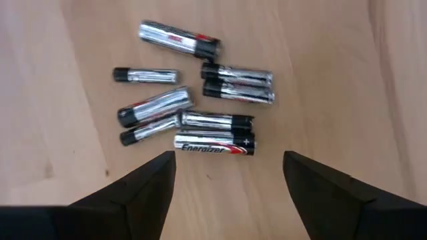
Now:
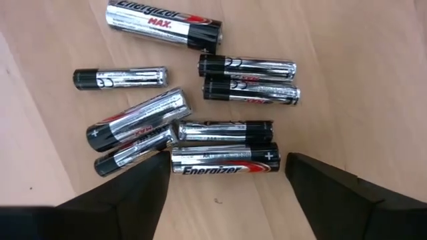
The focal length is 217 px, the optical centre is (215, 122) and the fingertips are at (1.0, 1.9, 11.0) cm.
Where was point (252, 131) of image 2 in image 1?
[236, 122]
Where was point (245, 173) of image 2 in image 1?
[228, 154]
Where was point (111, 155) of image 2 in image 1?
[132, 130]
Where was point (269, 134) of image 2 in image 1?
[249, 126]
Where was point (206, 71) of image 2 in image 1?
[205, 75]
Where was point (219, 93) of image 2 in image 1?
[214, 92]
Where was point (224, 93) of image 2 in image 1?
[217, 92]
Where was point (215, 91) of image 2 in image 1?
[211, 90]
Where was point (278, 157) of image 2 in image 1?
[253, 143]
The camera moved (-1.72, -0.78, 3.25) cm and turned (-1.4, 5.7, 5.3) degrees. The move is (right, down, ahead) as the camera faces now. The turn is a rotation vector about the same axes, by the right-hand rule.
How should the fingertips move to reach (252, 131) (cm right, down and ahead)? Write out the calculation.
Same point in image 1: (236, 122)
Lens distortion: small
Without the rotation = (236, 122) rotated by (1.4, -5.7, -5.3) degrees = (214, 116)
Shift in x = 214 - 252 = -38 px
Pixels from centre = 214 - 215 = -1 px
Depth = (focal length * move right - pixels from centre * move ahead) / shift = (217 * (-1.72) - (-1) * 3.25) / (-38) = (-373.24 - (-3.25)) / (-38) = -369.99 / (-38) = 9.7 cm
Right of the camera = (x - centre x) * depth / focal length = (252 - 215) * 9.7 / 217 = 1.7 cm
Down from the camera = (y - centre y) * depth / focal length = (131 - 122) * 9.7 / 217 = 0.4 cm
From the fingertips = (right, down, depth) - fingertips = (1.7, 0.4, 9.7) - (1.0, 1.9, 11.0) = (0.7, -1.5, -1.3) cm
Would closing now pinch that exact spot? no
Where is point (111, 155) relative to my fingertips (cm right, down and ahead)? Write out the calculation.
Same point in image 1: (132, 130)
Lens distortion: small
Without the rotation = (132, 130) rotated by (1.4, -5.7, -5.3) degrees = (107, 134)
Shift in y = 134 - 155 = -21 px
Pixels from centre = 134 - 122 = 12 px
Depth = (focal length * move down - pixels from centre * move ahead) / shift = (217 * (-0.78) - 12 * 3.25) / (-21) = (-169.26 - 39) / (-21) = -208.26 / (-21) = 9.9 cm
Right of the camera = (x - centre x) * depth / focal length = (111 - 215) * 9.9 / 217 = -4.7 cm
Down from the camera = (y - centre y) * depth / focal length = (155 - 122) * 9.9 / 217 = 1.5 cm
From the fingertips = (right, down, depth) - fingertips = (-4.7, 1.5, 9.9) - (1.0, 1.9, 11.0) = (-5.7, -0.4, -1.1) cm
Would closing now pinch that exact spot? no
